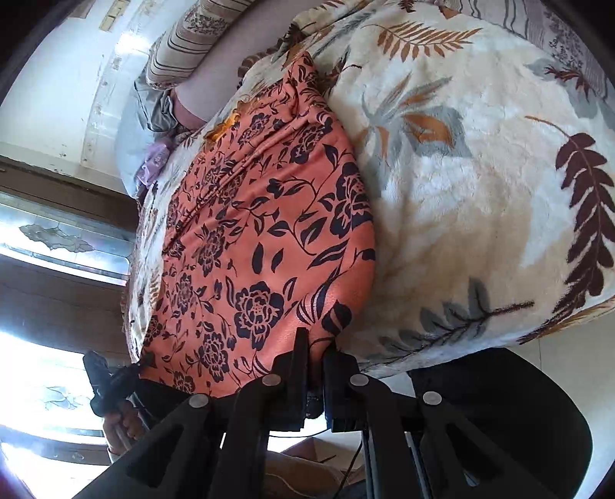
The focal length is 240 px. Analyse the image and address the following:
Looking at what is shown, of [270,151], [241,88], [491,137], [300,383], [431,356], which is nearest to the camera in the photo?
[300,383]

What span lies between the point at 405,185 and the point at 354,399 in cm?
14.7

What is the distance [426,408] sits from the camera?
61mm

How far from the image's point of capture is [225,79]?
497 mm

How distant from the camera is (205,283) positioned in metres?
0.31

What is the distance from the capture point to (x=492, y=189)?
0.12 meters

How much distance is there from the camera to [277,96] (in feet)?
1.02

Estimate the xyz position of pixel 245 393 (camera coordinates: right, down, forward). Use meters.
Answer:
(-0.023, 0.041, 0.070)

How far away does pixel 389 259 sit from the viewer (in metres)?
0.16

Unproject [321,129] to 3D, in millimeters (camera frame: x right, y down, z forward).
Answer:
(9, -157, 231)

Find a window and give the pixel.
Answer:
(50, 246)

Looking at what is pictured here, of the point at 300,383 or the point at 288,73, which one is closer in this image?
the point at 300,383

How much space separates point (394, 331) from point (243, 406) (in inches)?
4.96

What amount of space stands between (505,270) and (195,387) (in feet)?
1.27

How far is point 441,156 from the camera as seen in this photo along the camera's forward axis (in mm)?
141

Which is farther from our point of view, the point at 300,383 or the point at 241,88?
the point at 241,88

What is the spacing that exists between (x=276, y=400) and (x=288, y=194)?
206 mm

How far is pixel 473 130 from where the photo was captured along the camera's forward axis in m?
0.12
